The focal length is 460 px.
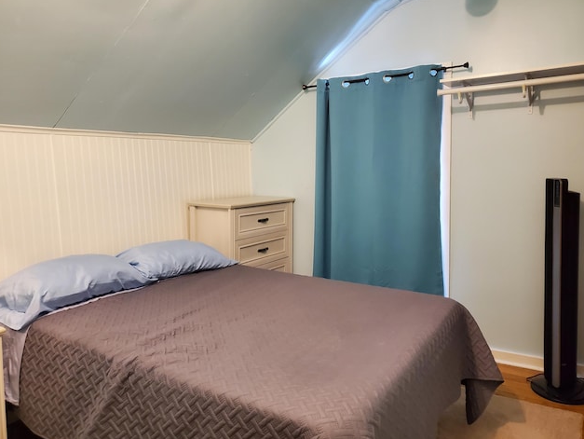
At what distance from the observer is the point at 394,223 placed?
3058mm

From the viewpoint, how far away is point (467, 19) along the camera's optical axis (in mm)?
2802

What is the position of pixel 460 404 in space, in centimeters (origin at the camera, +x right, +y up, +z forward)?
(86, -95, 234)

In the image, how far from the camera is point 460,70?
285 centimetres

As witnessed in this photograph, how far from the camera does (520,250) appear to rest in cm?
276

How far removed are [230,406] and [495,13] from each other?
2.66 metres

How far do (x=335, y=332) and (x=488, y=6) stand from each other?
222 centimetres

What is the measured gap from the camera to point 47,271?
6.73 feet

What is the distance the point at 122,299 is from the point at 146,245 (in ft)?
1.72

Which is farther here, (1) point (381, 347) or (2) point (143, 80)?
(2) point (143, 80)

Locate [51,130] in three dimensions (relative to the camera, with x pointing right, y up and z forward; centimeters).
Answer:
(-125, 46, 238)

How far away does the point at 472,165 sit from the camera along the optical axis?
2850 millimetres

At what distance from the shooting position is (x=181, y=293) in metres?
2.25

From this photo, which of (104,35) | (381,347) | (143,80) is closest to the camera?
(381,347)

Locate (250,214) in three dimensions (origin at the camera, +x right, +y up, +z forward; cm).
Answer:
(-29, 3, 316)

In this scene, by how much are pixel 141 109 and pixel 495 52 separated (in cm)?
212

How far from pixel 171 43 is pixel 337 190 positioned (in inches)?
58.5

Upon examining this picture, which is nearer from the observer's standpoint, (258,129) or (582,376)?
(582,376)

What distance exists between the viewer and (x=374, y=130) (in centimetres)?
306

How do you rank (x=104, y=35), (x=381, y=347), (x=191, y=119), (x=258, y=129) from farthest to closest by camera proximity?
(x=258, y=129), (x=191, y=119), (x=104, y=35), (x=381, y=347)

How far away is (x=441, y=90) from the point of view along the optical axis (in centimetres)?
268

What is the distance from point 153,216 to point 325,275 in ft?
4.31

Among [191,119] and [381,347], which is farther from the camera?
[191,119]
